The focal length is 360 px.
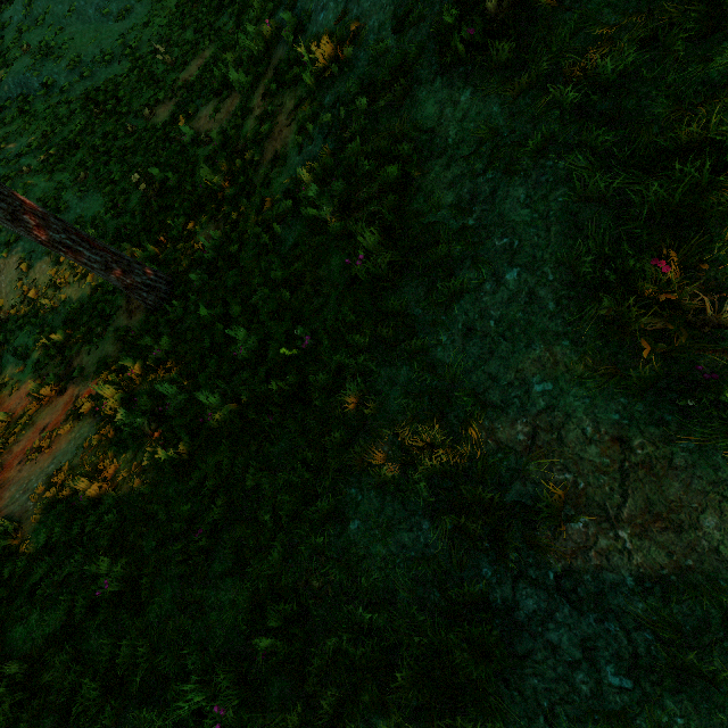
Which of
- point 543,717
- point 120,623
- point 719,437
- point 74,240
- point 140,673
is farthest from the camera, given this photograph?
point 74,240

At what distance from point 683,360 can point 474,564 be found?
202 cm

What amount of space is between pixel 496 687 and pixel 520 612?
55 cm

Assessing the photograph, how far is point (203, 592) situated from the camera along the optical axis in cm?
377

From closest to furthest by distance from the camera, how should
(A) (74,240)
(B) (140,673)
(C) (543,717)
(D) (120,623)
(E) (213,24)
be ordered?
(C) (543,717), (B) (140,673), (D) (120,623), (A) (74,240), (E) (213,24)

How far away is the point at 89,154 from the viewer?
12.5 meters

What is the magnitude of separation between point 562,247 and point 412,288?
1.31m

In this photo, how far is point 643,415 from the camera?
2.40 meters

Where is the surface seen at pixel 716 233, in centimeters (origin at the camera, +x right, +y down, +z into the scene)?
(219, -81, 227)

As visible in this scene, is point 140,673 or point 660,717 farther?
point 140,673

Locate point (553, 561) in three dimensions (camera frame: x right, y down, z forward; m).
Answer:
(1.33, 1.39, 2.56)

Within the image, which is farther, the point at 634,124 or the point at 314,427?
the point at 314,427

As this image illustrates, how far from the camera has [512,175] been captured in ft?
10.1

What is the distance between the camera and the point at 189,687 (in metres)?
3.08

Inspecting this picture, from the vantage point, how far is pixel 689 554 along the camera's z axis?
7.29 feet

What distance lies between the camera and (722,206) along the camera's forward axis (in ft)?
7.23

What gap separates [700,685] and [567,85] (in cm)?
406

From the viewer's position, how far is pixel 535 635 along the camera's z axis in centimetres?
255

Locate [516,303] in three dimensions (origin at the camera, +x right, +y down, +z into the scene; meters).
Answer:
(1.23, -0.49, 2.94)

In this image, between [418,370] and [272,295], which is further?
[272,295]

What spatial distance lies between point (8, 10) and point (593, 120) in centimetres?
2588

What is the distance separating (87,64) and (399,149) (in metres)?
18.8

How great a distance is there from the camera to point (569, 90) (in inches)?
107
